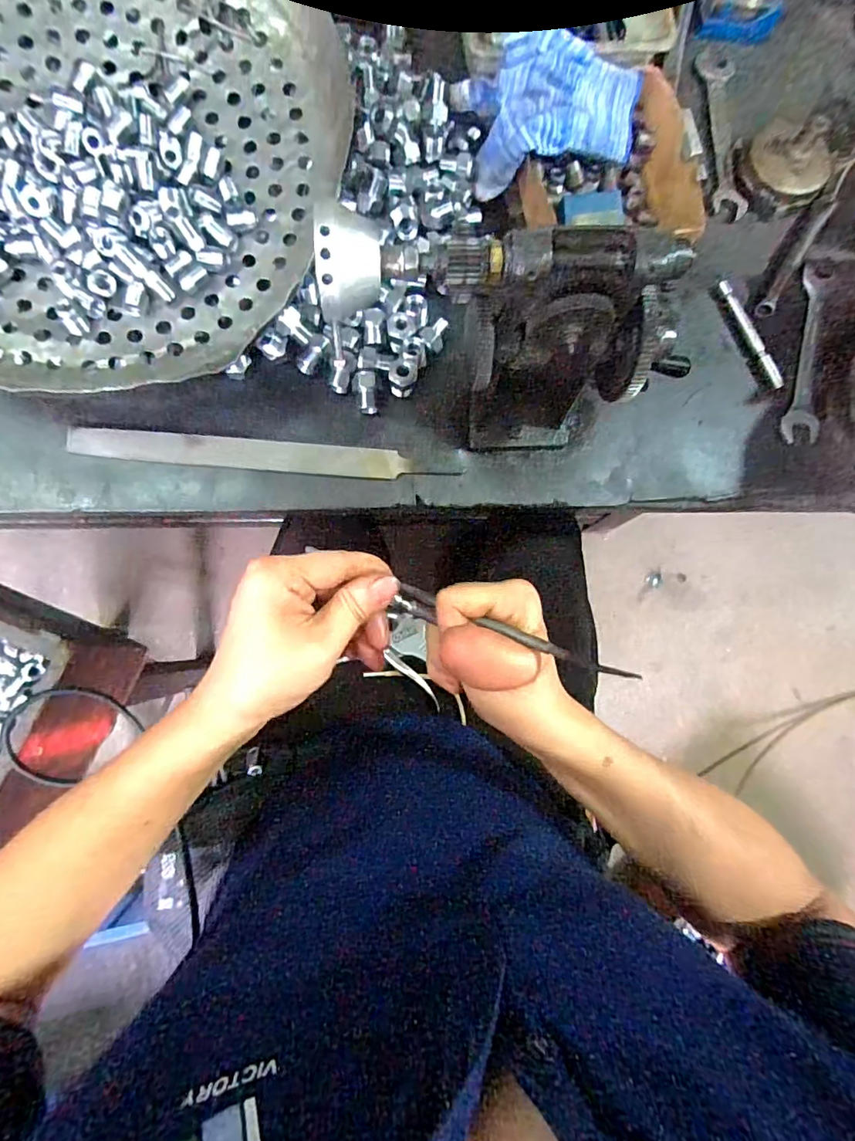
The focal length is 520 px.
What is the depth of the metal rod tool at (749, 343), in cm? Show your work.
Edges: (718, 283), (779, 391)
True size across the line of sight ~ 11.0 cm
Size in the image = sqrt((779 - 718)**2 + (391 - 283)**2) = 124 px
Distance from the camera = focal length * true size / size in the image = 520 * 11.0 / 124 = 46.1 cm
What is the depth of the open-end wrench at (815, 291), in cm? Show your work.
Edges: (811, 265), (798, 443)
True size across the line of sight ~ 15.8 cm
Size in the image = sqrt((811 - 798)**2 + (443 - 265)**2) = 178 px
Distance from the camera = focal length * true size / size in the image = 520 * 15.8 / 178 = 46.2 cm
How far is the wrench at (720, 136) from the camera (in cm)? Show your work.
Edges: (712, 46), (728, 223)
True size across the line of sight ~ 16.7 cm
Size in the image = sqrt((728 - 712)**2 + (223 - 46)**2) = 178 px
Distance from the camera = focal length * true size / size in the image = 520 * 16.7 / 178 = 48.8 cm
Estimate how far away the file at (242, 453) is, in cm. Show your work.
Edges: (67, 440), (465, 470)
True size across the line of sight ~ 31.3 cm
Size in the image = sqrt((465 - 67)**2 + (470 - 440)**2) = 399 px
Distance from the camera = focal length * true size / size in the image = 520 * 31.3 / 399 = 40.8 cm
